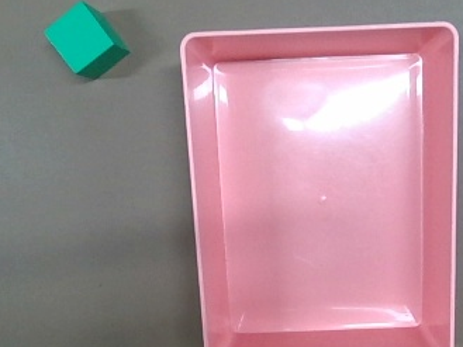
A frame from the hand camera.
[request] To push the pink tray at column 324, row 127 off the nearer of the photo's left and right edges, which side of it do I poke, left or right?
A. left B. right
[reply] A. left
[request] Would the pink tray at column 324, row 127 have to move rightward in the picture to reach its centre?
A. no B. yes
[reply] A. no
